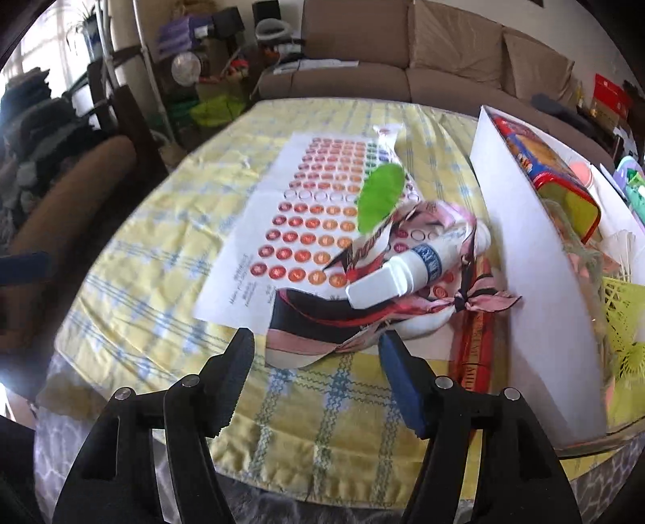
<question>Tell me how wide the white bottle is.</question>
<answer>That'd be about 0.022 meters.</answer>
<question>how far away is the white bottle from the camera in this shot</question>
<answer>About 0.125 meters.</answer>
